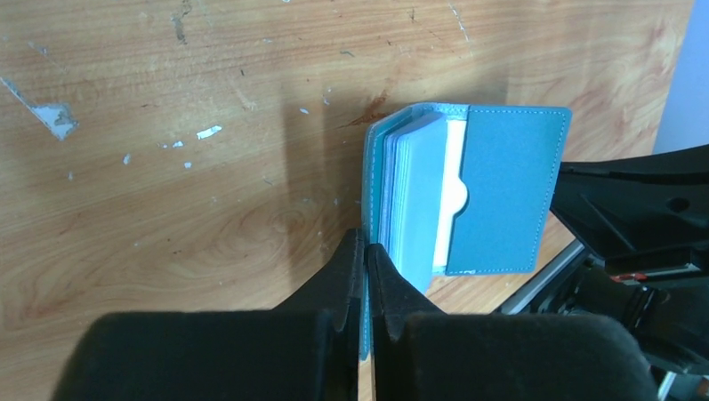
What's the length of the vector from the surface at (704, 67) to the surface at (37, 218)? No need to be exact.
710 mm
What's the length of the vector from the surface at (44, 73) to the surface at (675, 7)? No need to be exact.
552 mm
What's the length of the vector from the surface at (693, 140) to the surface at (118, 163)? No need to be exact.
711 mm
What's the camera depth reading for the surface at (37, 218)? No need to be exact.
111 mm
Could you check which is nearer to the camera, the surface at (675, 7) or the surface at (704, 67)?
the surface at (675, 7)
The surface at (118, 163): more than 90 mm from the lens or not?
yep
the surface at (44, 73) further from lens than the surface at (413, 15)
nope
